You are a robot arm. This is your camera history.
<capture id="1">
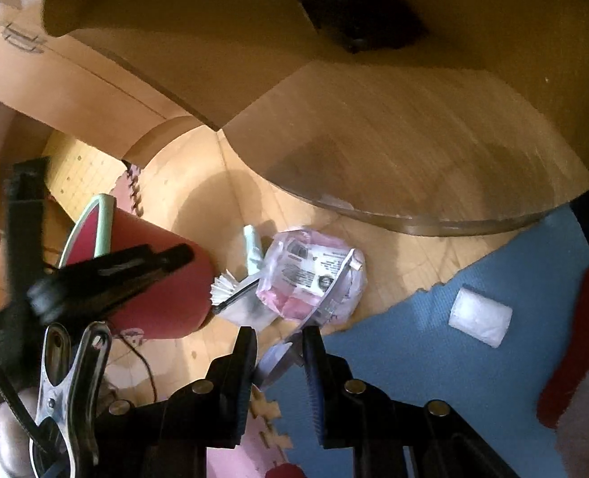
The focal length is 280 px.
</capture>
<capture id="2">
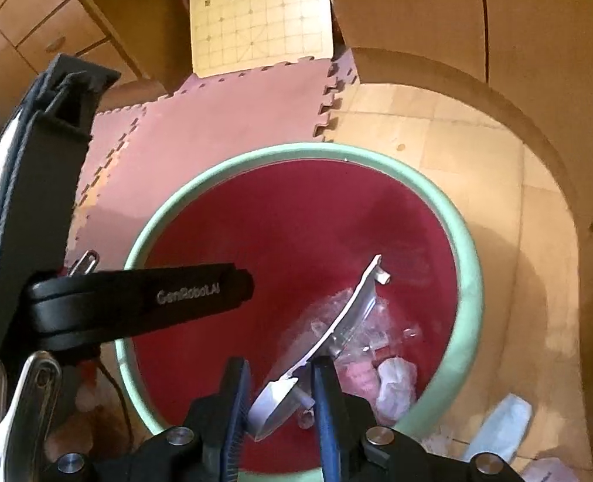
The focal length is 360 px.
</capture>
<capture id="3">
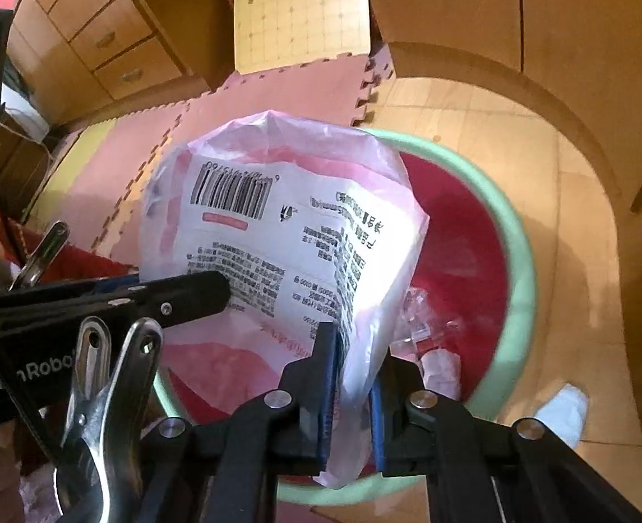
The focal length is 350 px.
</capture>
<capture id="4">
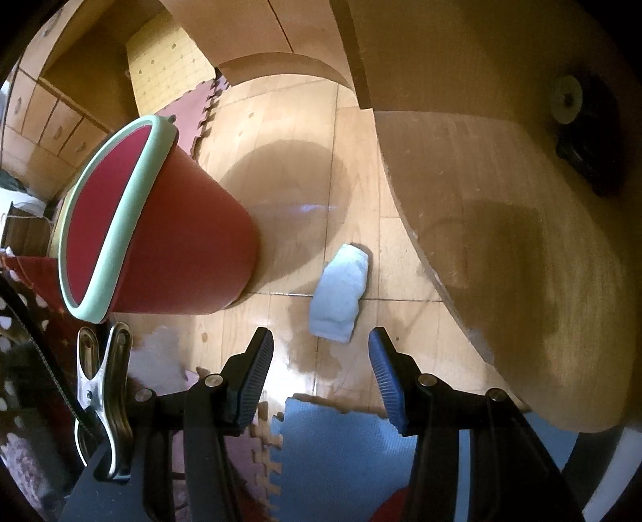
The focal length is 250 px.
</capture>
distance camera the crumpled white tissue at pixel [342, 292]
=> 0.313 m.
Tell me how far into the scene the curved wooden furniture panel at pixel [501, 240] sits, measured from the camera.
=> 0.179 m.
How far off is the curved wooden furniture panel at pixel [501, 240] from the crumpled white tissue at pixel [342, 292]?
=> 0.200 m.
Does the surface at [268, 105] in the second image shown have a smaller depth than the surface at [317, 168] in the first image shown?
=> No.
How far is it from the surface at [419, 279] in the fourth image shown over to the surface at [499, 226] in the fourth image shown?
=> 0.144 m.
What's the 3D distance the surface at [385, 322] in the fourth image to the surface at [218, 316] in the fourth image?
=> 0.265 m.
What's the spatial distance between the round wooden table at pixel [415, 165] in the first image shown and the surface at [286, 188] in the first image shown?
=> 0.151 m.
